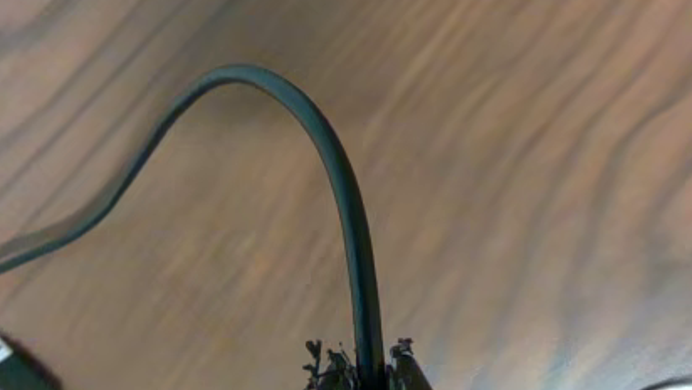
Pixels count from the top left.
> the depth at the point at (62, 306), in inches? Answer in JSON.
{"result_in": 9.1}
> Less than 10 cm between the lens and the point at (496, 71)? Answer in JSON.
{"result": false}
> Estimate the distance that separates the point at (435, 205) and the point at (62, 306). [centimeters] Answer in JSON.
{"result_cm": 16.1}
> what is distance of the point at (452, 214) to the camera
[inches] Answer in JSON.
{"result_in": 8.1}
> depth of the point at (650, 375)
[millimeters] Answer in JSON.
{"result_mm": 194}
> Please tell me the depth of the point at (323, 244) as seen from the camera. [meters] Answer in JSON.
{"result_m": 0.214}
